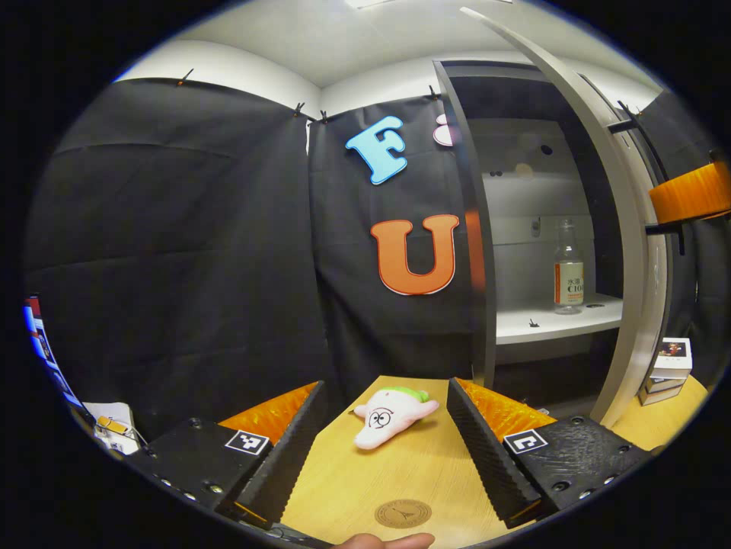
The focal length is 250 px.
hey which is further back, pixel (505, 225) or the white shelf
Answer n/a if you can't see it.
pixel (505, 225)

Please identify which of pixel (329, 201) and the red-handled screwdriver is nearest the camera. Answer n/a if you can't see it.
n/a

